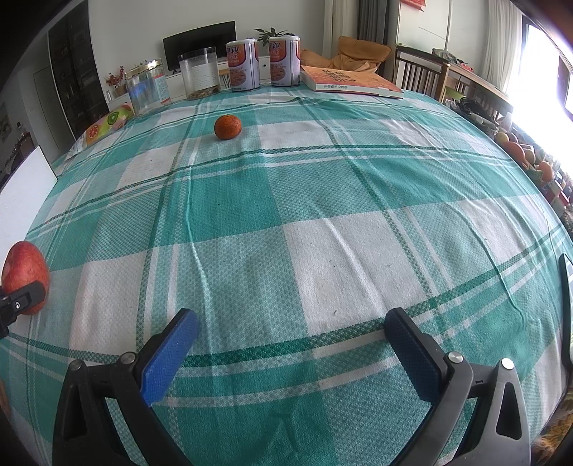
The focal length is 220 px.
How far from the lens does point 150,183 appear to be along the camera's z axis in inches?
7.27

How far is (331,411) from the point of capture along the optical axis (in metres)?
0.08

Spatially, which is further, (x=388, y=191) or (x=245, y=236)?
(x=388, y=191)

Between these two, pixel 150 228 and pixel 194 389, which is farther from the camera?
pixel 150 228

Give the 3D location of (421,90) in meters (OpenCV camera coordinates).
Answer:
(1.191, -1.412, 1.350)

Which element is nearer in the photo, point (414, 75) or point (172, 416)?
point (172, 416)

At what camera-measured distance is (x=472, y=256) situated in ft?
0.42

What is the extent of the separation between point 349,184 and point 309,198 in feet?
0.13

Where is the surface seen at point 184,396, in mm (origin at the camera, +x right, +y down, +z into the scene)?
(-52, 75, 82)

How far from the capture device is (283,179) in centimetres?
17.8

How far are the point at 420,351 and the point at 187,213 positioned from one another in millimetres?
171

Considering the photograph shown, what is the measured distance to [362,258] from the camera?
131 mm

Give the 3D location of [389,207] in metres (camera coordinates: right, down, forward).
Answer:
(0.078, -0.031, 0.158)

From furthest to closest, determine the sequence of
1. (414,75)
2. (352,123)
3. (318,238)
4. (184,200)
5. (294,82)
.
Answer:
1. (414,75)
2. (294,82)
3. (352,123)
4. (184,200)
5. (318,238)

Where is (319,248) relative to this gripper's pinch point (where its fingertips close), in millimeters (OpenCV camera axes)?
(17, -35, 6)

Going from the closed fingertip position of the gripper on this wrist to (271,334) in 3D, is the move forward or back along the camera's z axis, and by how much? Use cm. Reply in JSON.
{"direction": "back", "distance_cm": 2.5}

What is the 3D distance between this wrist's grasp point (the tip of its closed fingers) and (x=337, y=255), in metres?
0.04

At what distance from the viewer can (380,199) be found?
6.42 inches

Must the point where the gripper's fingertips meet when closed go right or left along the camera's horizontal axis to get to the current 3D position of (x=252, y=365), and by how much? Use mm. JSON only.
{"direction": "left", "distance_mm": 19}

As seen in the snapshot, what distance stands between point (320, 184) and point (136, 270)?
0.16 m

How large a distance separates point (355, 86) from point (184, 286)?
44.4 centimetres

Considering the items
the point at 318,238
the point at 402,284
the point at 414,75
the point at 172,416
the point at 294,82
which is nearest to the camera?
the point at 172,416

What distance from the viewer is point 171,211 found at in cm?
15.8

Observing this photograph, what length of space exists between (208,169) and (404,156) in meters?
0.21

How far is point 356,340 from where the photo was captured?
102mm

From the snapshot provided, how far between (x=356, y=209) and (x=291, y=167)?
0.07m

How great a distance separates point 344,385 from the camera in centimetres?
8.8
